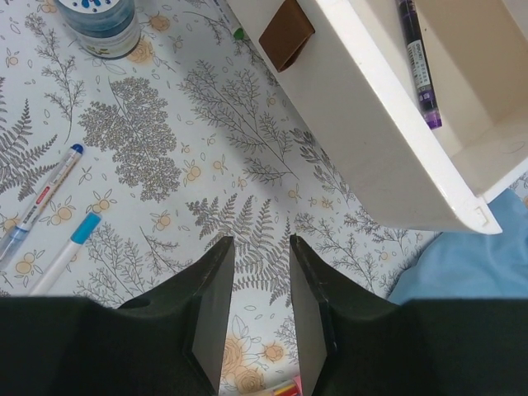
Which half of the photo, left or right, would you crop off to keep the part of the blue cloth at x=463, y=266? left
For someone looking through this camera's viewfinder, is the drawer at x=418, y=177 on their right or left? right
